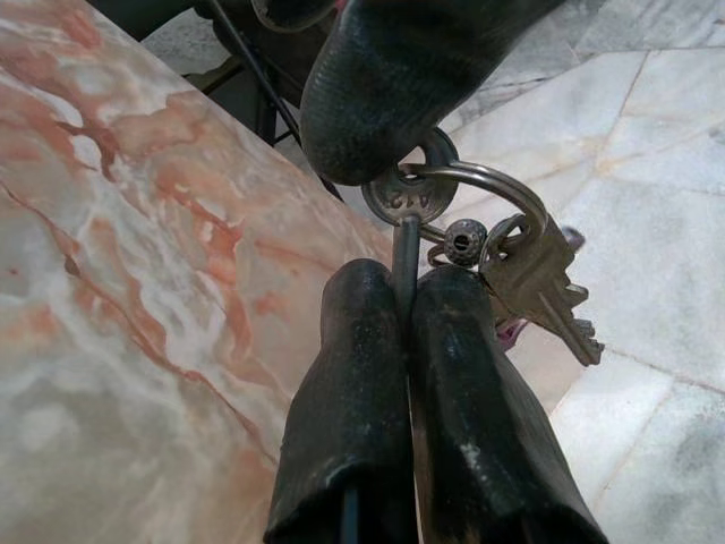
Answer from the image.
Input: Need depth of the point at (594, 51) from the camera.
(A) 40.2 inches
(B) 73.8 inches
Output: A
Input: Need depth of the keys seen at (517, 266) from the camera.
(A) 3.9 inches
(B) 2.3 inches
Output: A
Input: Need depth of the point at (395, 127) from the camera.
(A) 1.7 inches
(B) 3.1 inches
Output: B
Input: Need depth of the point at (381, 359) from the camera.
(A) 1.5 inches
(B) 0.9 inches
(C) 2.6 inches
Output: C
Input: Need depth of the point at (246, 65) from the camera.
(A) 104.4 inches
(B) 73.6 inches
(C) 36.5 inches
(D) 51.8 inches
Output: C
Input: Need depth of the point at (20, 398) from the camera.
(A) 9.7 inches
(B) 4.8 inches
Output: A
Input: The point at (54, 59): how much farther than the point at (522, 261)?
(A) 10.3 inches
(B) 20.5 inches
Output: A
